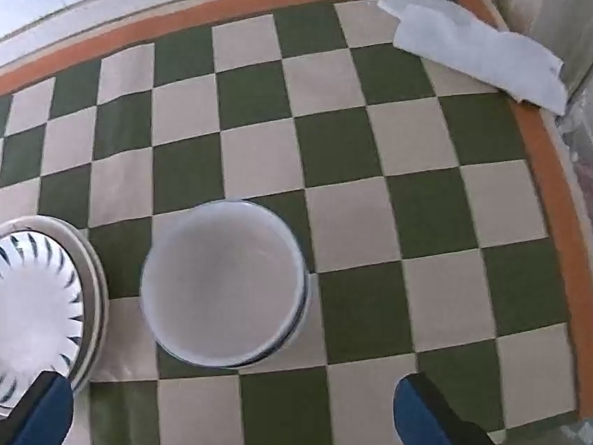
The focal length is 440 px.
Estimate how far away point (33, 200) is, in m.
0.47
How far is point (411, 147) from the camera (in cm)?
36.7
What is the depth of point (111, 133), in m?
0.46
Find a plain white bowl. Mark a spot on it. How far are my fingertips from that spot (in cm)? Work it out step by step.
Where the fingertips would meet: at (236, 375), depth ≈ 12.9 cm
Plain white bowl: at (225, 282), depth ≈ 30.0 cm
Ahead = object depth - fingertip depth = 30.0 - 12.9 = 17.1 cm
Right of the fingertips ≈ -0.6 cm
Down from the fingertips ≈ -1.7 cm
Total distance = √(ahead² + right² + down²) = √(17.1² + (-0.6)² + (-1.7)²) = 17.2 cm
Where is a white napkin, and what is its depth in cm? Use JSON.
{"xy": [443, 31], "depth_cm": 37.1}
